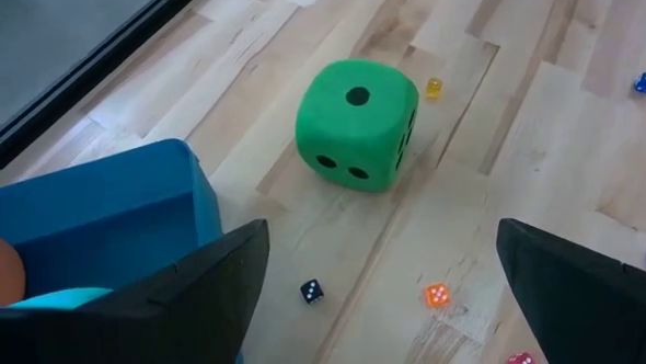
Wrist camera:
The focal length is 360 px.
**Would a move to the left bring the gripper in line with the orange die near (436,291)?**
no

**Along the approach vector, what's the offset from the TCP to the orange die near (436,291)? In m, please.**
0.122 meters

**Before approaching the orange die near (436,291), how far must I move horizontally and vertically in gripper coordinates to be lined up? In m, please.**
0.051 meters to the right / 0.120 meters down

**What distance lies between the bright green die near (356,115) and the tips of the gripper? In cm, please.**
15.4 centimeters

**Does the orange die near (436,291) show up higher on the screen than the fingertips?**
no

